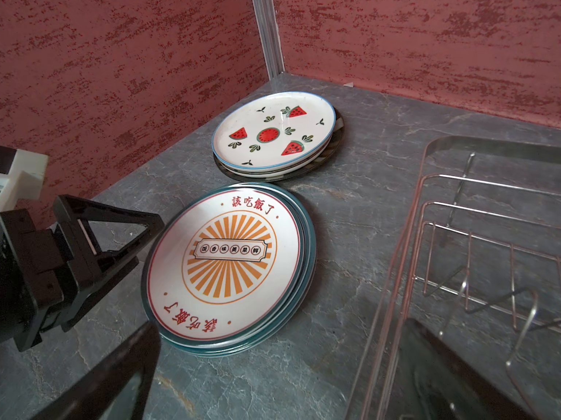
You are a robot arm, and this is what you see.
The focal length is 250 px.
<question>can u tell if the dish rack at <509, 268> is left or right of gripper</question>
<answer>right</answer>
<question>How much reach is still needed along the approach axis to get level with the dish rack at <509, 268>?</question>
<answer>about 11.4 centimeters</answer>
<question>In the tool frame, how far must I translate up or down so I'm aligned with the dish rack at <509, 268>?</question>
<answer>down: 7.3 centimeters</answer>
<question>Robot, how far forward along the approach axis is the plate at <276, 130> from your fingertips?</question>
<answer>about 35.6 centimeters</answer>
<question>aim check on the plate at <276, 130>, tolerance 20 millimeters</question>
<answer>yes</answer>
